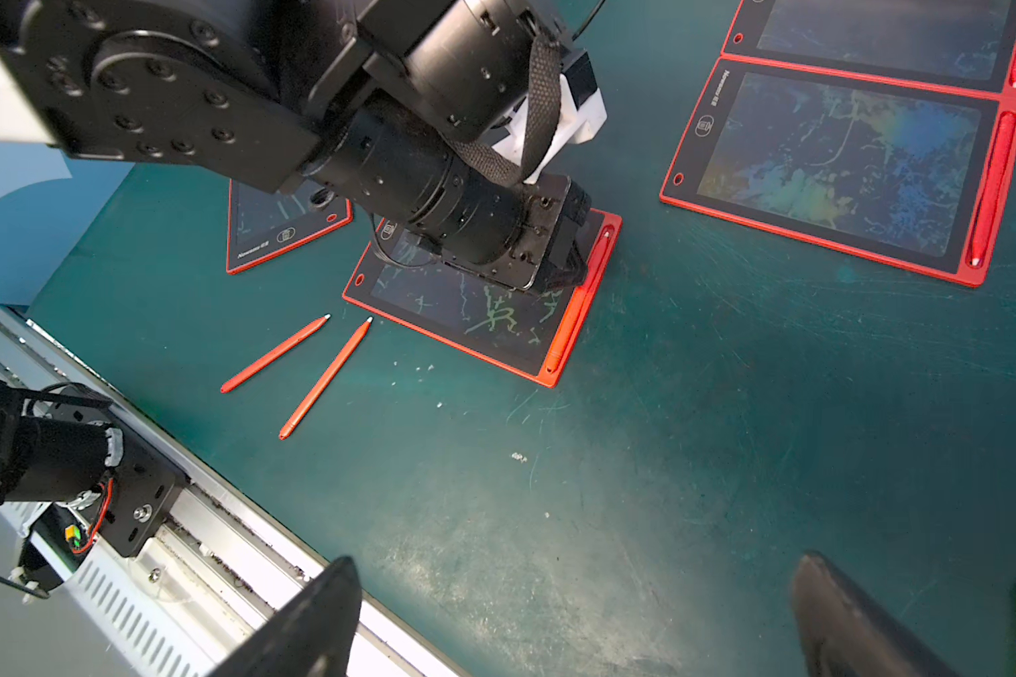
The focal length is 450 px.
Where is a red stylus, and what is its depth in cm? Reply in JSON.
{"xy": [290, 343], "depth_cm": 41.2}
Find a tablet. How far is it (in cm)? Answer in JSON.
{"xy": [272, 223], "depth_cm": 47.0}
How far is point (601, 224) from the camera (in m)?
0.379
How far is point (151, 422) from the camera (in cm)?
42.4
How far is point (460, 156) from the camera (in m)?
0.219
